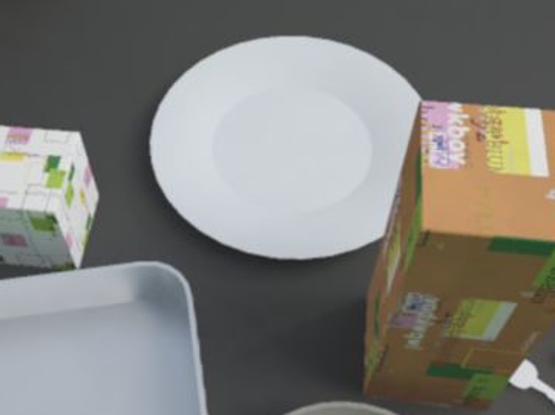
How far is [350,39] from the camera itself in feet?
2.168

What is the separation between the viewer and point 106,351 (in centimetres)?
48.9

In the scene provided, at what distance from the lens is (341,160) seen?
581 millimetres

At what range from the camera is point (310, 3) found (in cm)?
68.5

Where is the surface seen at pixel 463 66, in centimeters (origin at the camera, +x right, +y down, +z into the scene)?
(15.5, -11.8, 64.4)

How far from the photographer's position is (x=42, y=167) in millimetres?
481

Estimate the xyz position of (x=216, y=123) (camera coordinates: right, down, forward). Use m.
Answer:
(-0.048, -0.067, 0.599)

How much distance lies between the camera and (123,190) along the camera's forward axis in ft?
1.855

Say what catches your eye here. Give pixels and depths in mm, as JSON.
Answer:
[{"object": "plate", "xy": [285, 146], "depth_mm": 588}, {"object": "key", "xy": [532, 382], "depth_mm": 485}, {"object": "box", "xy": [480, 250], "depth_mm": 325}]

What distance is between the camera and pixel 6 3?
68.0 centimetres

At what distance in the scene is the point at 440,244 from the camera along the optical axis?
1.062 ft
